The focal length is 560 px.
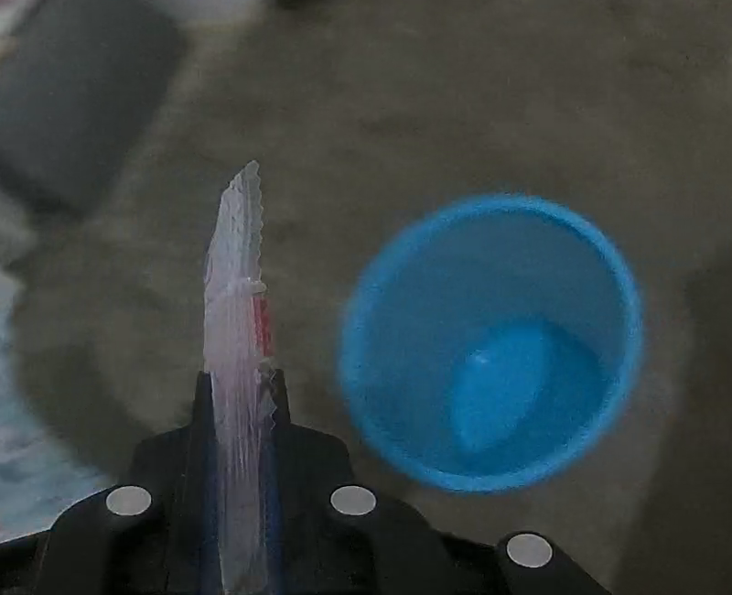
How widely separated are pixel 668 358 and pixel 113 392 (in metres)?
0.834

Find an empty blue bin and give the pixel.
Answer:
[489, 340]

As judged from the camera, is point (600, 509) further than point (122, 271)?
No

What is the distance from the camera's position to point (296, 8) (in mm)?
1184

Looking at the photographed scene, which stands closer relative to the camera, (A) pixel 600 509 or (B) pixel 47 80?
(A) pixel 600 509

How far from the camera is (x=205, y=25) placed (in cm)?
132.0

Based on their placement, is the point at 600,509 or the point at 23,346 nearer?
the point at 600,509

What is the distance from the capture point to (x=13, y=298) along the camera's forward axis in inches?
47.52

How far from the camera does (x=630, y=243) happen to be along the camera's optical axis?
62.7 cm

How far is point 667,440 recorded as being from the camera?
520 mm

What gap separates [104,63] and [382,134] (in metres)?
0.718

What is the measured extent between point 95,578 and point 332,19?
121.0 cm

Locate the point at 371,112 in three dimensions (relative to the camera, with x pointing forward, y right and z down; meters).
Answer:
(0.918, 0.017, -0.309)

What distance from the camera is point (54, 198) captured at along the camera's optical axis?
1.079 m

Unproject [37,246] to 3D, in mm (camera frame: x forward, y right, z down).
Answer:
(1245, -821, -123)

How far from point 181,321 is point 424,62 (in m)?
0.602

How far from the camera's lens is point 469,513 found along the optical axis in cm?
58.4

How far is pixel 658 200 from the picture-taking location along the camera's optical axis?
630 millimetres
